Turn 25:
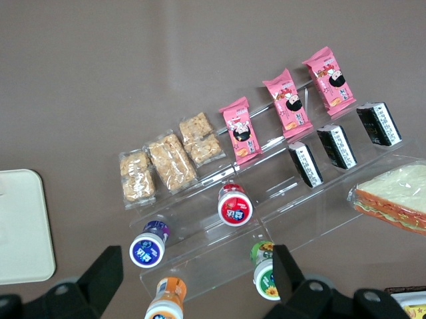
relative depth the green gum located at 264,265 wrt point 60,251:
-23 centimeters.
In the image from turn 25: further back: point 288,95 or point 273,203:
Point 273,203.
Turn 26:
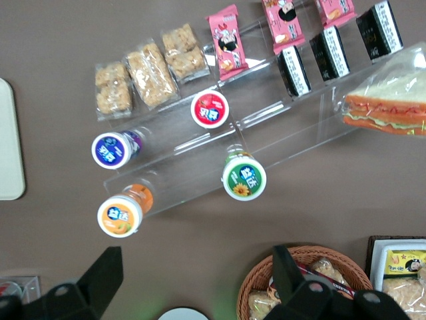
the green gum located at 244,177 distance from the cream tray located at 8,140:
54 centimeters.
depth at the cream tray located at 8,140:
55 centimeters.
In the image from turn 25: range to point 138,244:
42 centimeters.
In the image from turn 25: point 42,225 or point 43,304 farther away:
Point 42,225.
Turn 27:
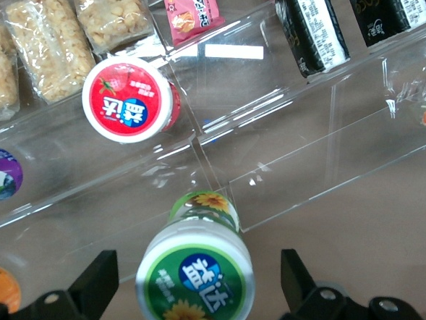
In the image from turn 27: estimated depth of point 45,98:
30 centimeters.
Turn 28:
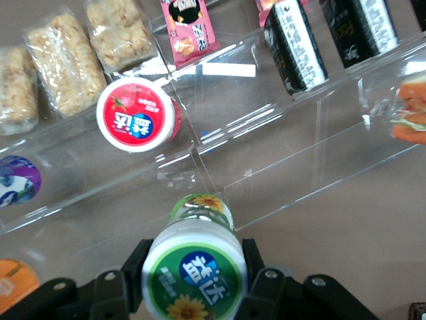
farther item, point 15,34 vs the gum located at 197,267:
Point 15,34.
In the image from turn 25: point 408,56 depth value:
54 centimeters.
